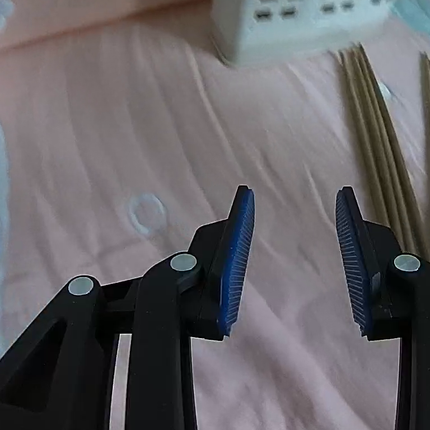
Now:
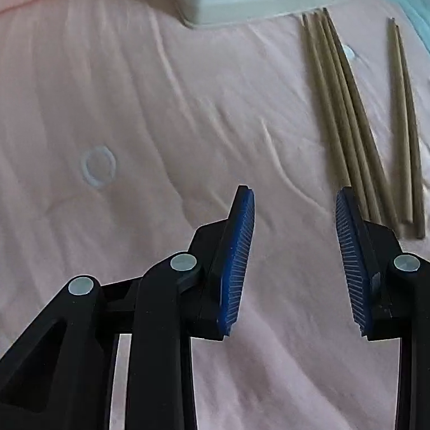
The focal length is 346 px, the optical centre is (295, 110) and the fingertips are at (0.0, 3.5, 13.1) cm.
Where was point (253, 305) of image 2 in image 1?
[298, 339]
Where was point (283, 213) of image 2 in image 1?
[326, 256]
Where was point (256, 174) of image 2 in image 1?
[302, 220]
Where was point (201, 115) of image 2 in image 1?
[247, 160]
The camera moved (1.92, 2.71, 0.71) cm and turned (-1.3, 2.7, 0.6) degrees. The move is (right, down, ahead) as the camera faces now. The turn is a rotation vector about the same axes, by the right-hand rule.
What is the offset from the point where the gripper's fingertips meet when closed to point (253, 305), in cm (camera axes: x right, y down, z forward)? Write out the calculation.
Same point in image 1: (298, 339)
Lens distortion: too large to triangulate
Depth ~ 16.7 cm
Right of the camera ~ -2.3 cm
Down from the camera ~ 10.7 cm
From the fingertips = (right, down, depth) - fingertips = (-2.3, 10.7, 16.7) - (0.0, 3.5, 13.1) = (-2.3, 7.2, 3.6) cm
Would the fingertips close on that exact spot? no
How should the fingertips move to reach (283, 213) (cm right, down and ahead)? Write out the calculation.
Same point in image 1: (326, 256)
Lens distortion: too large to triangulate
Depth ~ 20.6 cm
Right of the camera ~ -0.7 cm
Down from the camera ~ 6.3 cm
From the fingertips = (right, down, depth) - fingertips = (-0.7, 6.3, 20.6) - (0.0, 3.5, 13.1) = (-0.7, 2.8, 7.5) cm
Would the fingertips close on that exact spot? no
